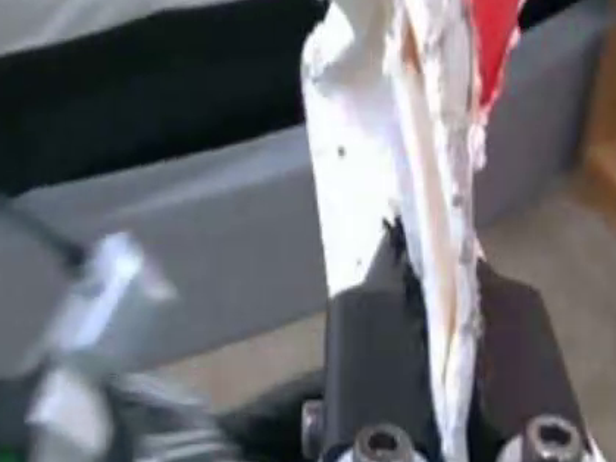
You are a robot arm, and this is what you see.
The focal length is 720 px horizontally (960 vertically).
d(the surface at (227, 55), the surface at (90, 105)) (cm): 13.6
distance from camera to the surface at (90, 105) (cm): 70.7
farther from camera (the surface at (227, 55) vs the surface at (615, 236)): surface at (615, 236)
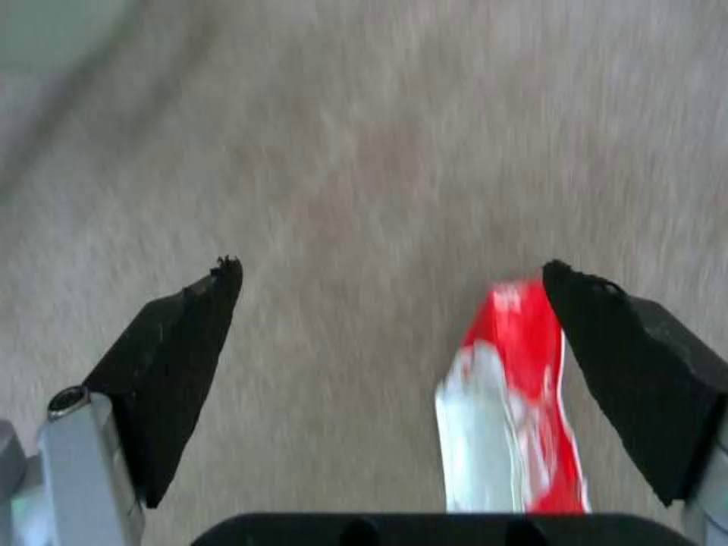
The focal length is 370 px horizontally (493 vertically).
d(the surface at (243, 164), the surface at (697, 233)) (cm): 34.8
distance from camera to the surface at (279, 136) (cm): 32.0
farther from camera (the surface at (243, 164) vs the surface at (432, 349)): surface at (243, 164)
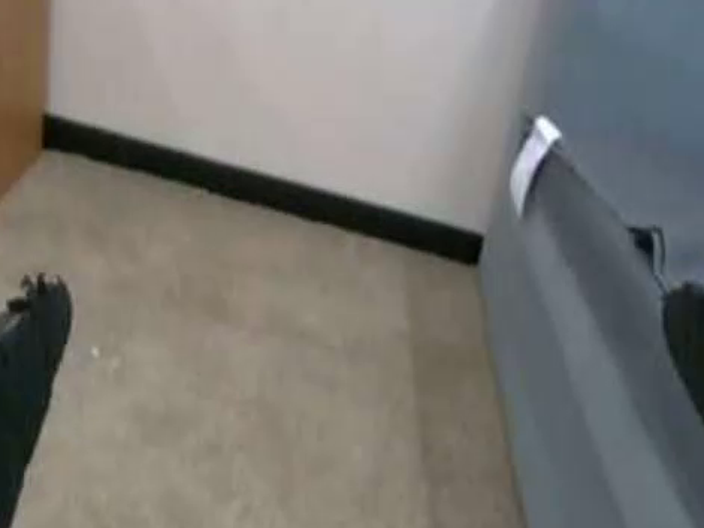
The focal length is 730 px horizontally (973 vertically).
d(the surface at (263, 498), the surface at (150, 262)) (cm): 42.3
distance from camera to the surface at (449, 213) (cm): 135.8
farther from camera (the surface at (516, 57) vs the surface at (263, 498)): surface at (516, 57)
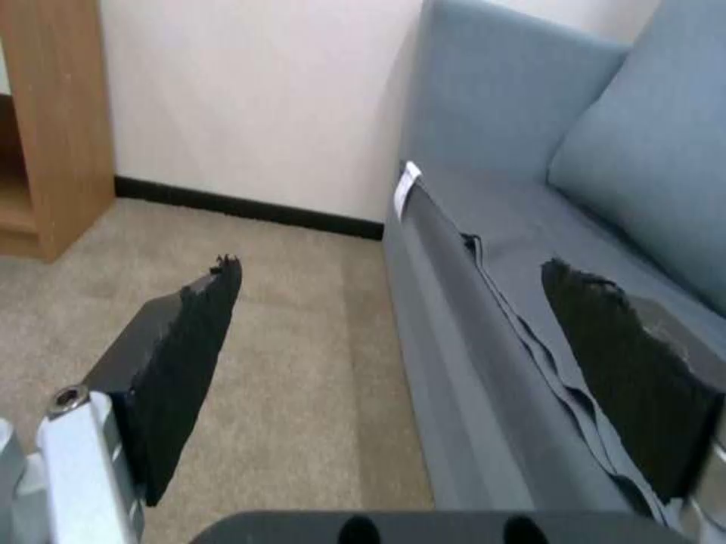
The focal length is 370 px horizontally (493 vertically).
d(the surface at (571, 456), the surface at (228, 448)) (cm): 49.8
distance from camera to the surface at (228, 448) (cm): 59.7
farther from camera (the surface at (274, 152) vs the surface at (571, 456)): surface at (274, 152)
